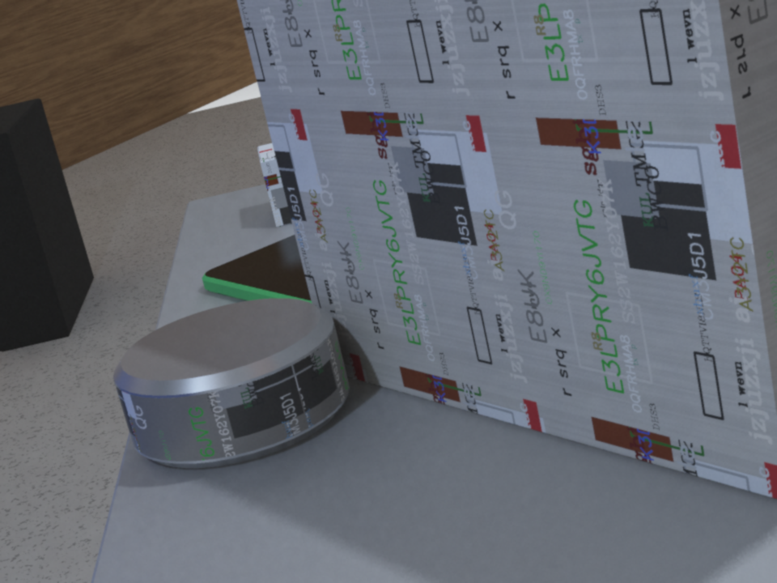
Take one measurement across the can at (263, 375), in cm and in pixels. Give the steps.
Actual size: about 8.3 cm
Endpoints: (123, 411), (342, 356)
Apparent size = sqrt((342 - 123)^2 + (411 - 356)^2) = 226 px
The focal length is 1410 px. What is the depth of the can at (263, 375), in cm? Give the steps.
Distance from the camera = focal length * actual size / apparent size = 1410 * 8.3 / 226 = 51.8 cm
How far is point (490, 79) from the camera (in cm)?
42.7
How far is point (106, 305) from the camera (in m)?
3.029
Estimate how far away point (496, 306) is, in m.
0.466
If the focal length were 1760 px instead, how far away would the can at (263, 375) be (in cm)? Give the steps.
Distance from the camera = focal length * actual size / apparent size = 1760 * 8.3 / 226 = 64.6 cm
